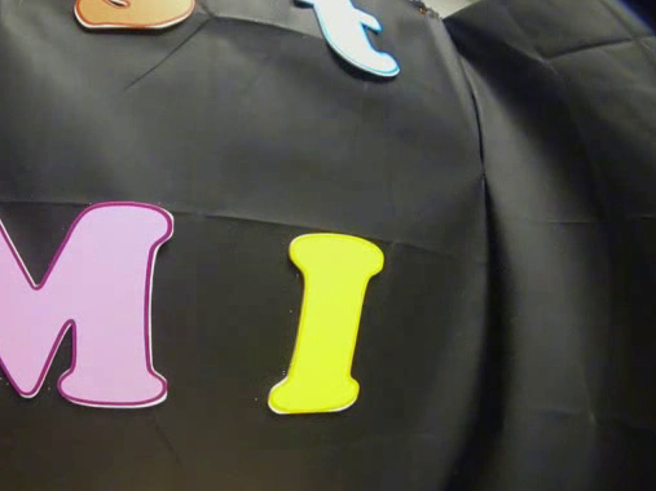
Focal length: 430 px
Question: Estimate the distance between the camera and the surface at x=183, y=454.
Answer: Around 48.8 centimeters.

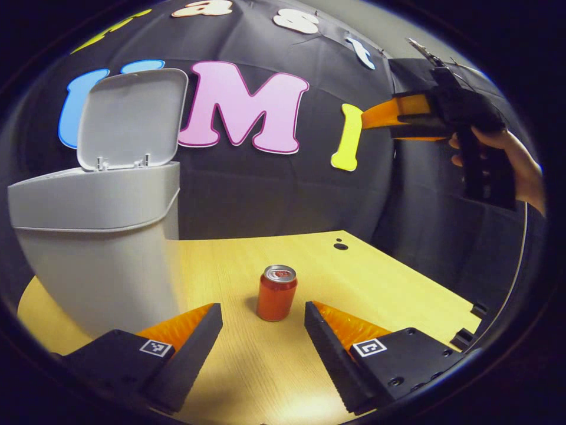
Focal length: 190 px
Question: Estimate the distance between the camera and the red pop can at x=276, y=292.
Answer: Around 28.4 centimeters.

